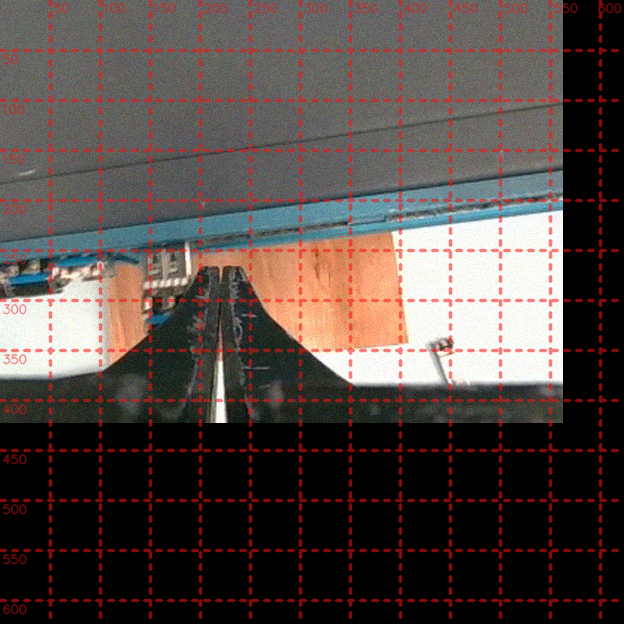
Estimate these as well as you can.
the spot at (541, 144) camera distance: 15 cm
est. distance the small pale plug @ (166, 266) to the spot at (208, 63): 6 cm
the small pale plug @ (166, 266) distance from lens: 16 cm
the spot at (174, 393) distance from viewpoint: 7 cm
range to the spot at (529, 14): 15 cm
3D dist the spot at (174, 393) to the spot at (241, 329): 3 cm
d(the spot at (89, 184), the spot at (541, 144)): 11 cm
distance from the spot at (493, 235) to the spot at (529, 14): 33 cm
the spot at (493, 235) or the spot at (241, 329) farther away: the spot at (493, 235)
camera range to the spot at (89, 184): 15 cm
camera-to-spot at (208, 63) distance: 15 cm
